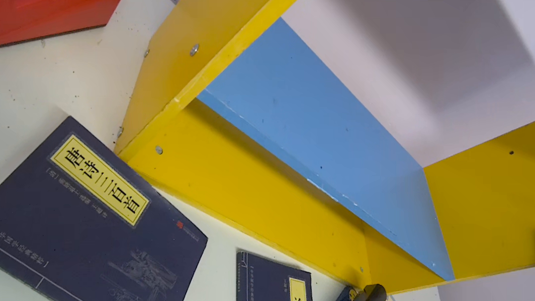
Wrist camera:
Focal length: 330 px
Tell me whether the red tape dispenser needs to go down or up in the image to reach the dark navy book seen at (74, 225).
down
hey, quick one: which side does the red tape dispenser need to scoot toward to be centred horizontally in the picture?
right
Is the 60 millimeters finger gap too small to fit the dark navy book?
Yes.
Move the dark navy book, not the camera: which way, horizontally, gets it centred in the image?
right
